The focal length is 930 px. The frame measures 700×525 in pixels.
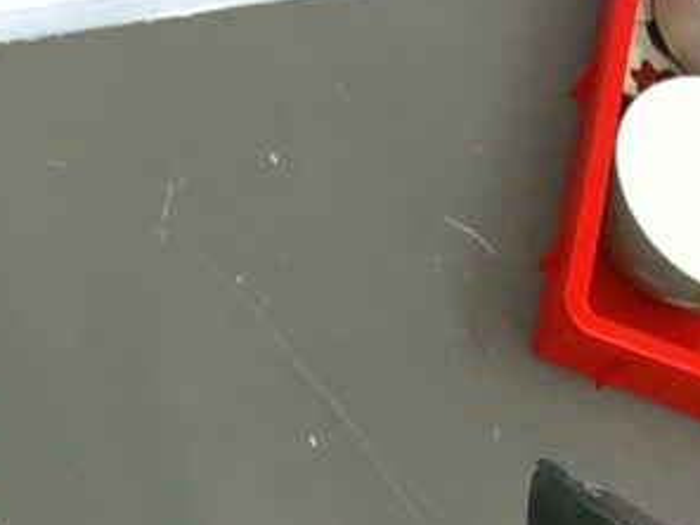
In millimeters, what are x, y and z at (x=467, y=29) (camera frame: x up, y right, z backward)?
(165, 82, -697)

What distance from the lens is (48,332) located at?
50.9 centimetres

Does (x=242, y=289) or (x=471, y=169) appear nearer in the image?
(x=242, y=289)

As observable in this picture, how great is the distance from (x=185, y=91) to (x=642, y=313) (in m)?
0.33

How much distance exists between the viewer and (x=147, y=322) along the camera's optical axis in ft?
1.74

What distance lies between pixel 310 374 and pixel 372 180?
14.4 cm

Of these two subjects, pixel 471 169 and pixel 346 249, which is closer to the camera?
pixel 346 249

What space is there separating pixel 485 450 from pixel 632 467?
9.5cm

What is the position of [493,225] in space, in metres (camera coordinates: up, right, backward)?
(0.023, 0.092, -0.627)

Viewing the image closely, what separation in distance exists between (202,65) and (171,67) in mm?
21

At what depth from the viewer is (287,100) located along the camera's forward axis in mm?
626

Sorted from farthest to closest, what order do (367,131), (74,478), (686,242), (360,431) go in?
(367,131)
(686,242)
(360,431)
(74,478)

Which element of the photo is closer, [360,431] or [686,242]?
[360,431]

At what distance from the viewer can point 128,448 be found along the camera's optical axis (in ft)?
1.62

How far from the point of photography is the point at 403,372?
22.05 inches

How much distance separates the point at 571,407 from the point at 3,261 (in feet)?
1.16

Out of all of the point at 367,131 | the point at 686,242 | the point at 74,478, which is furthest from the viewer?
the point at 367,131

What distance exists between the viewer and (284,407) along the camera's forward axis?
1.735ft

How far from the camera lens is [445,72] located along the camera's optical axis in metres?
0.67

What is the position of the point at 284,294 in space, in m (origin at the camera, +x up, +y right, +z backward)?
(-0.020, -0.040, -0.562)

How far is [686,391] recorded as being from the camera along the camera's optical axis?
0.56 m

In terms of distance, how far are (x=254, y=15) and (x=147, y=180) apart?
154 millimetres

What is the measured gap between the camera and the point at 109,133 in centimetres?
57.8
